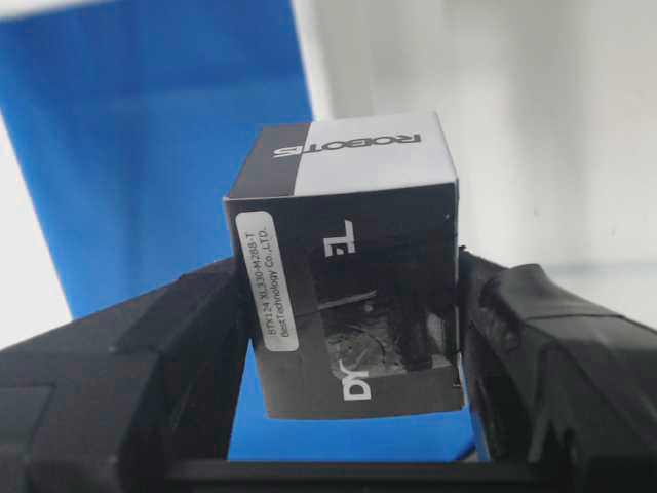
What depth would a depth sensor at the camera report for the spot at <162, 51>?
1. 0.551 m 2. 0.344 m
2
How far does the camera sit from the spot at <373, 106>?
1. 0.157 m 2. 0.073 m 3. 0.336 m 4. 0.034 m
3
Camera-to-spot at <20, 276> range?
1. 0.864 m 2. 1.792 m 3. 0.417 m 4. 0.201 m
3
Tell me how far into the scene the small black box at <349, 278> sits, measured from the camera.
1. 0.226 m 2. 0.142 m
2
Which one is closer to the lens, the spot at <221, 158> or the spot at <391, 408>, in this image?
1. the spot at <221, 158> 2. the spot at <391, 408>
2
